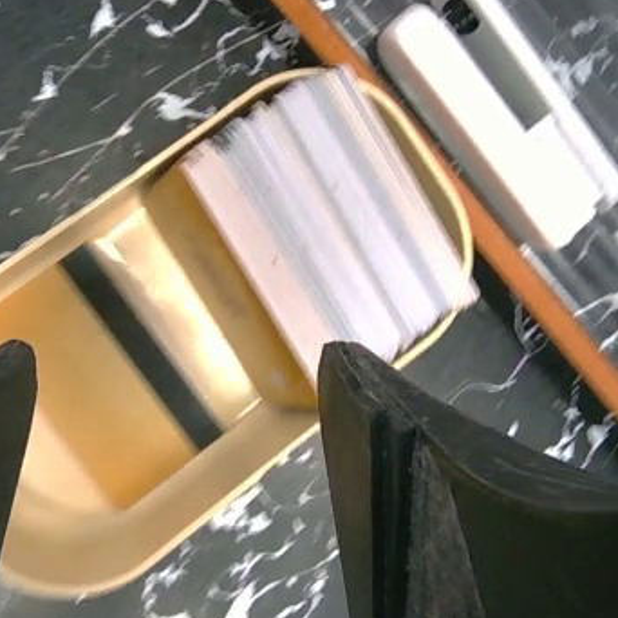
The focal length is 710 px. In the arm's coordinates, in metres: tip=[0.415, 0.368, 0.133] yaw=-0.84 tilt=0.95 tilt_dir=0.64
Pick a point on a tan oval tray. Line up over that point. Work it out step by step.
Tan oval tray: at (114, 486)
Where the gripper would land: (145, 338)
Error right in the image ≈ -0.011 m
Error up in the image ≈ -0.053 m
Image right, in the arm's axes = (cos(yaw), sin(yaw)) = (cos(-0.84), sin(-0.84)) = (0.667, -0.745)
Image up, in the arm's axes = (-sin(yaw), cos(yaw)) = (0.745, 0.667)
Move = error right · image right + error up · image up = -0.011 · (0.667, -0.745) + (-0.053) · (0.745, 0.667) = (-0.047, -0.027) m
Goal = tip + move = (0.415, 0.368) + (-0.047, -0.027) = (0.368, 0.341) m
Distance to move = √((-0.047)² + (-0.027)²) = 0.054 m
Lined up before moving (within 0.02 m)? 0.054 ≥ 0.02, so no
